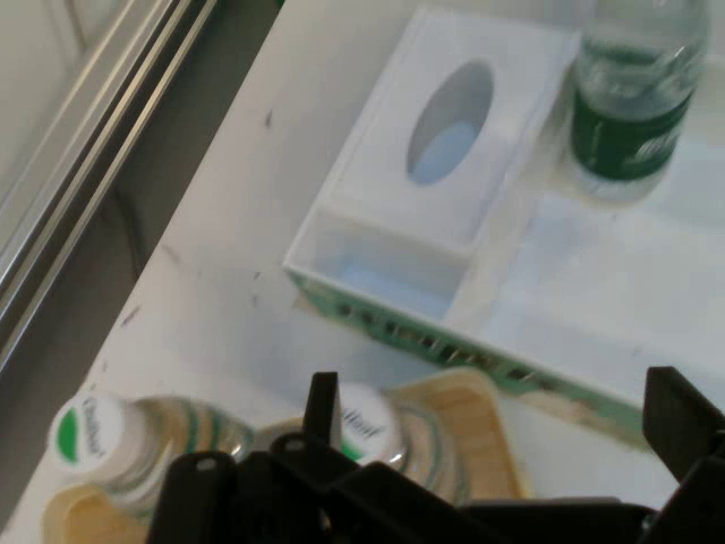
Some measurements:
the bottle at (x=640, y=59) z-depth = 33 centimetres
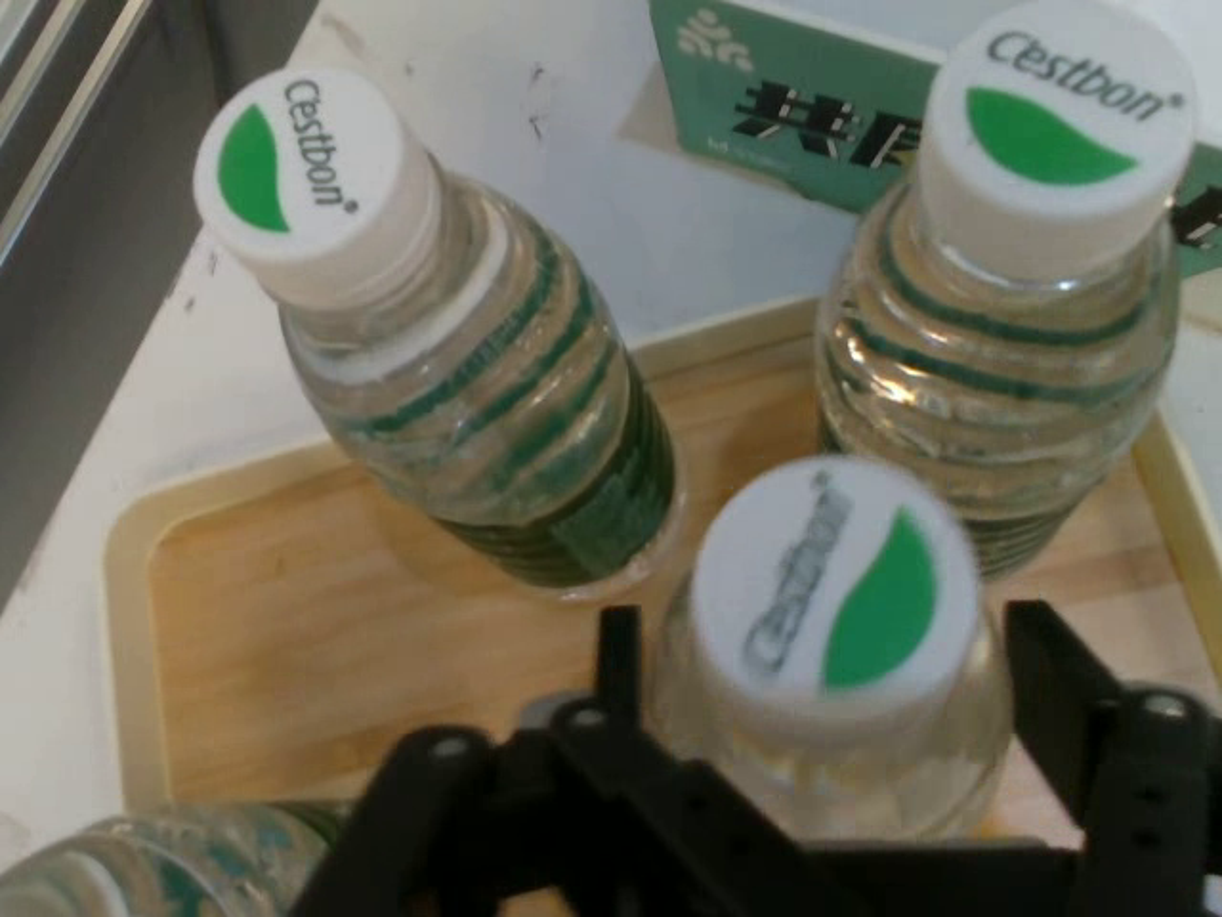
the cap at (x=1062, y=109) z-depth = 14 centimetres
